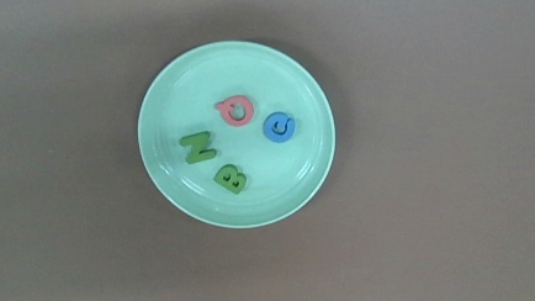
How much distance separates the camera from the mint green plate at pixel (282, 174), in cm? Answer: 52 cm
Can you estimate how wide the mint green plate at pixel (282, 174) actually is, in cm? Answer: 20 cm
